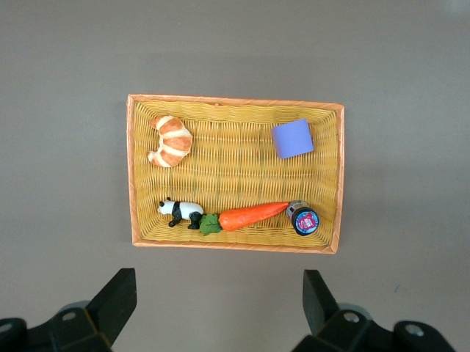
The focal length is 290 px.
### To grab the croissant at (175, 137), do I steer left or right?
Left.

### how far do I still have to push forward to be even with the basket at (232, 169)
About 0.425 m.

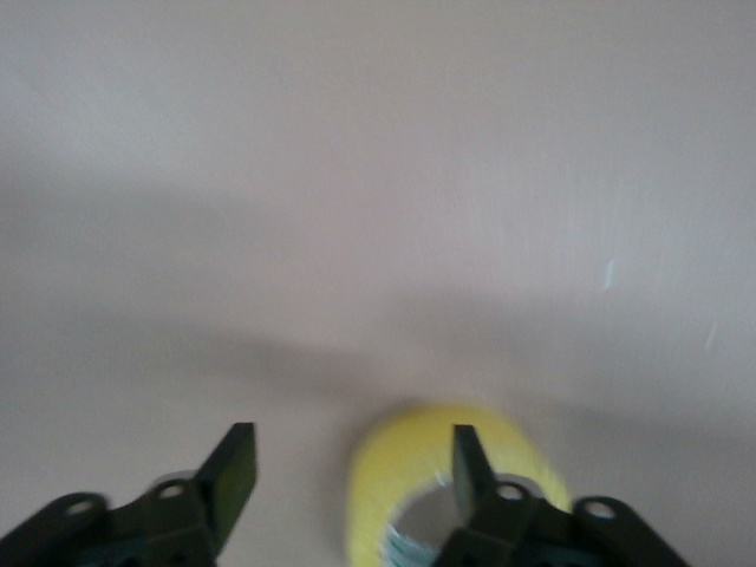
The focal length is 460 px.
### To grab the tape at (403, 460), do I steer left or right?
Right.

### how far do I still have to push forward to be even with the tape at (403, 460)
About 0.057 m.

